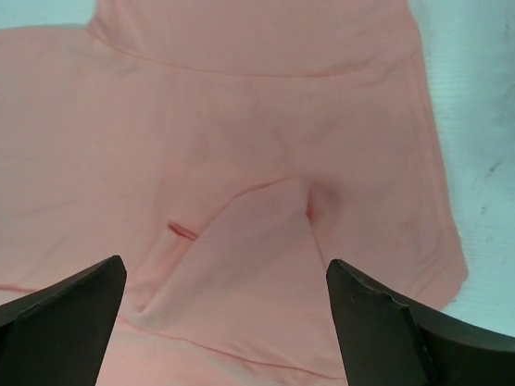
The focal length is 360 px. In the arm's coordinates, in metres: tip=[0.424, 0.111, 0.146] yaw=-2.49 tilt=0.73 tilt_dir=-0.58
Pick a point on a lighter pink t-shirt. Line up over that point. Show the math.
Lighter pink t-shirt: pixel (232, 145)
Going straight down, the gripper lands at: (280, 217)
Offset right in the picture ≈ -0.035 m
Offset up in the picture ≈ 0.051 m
Picture right, in the arm's axes = (cos(yaw), sin(yaw)) = (cos(-2.49), sin(-2.49)) = (-0.795, -0.606)
Picture up, in the arm's axes = (-sin(yaw), cos(yaw)) = (0.606, -0.795)
Move = offset right * picture right + offset up * picture up = -0.035 * (-0.795, -0.606) + 0.051 * (0.606, -0.795) = (0.059, -0.019) m
Target = tip + move = (0.424, 0.111) + (0.059, -0.019) = (0.483, 0.092) m
Length of the move = sqrt(0.059^2 + (-0.019)^2) = 0.062 m
Lined up before moving (within 0.02 m)? 0.062 >= 0.02, so no
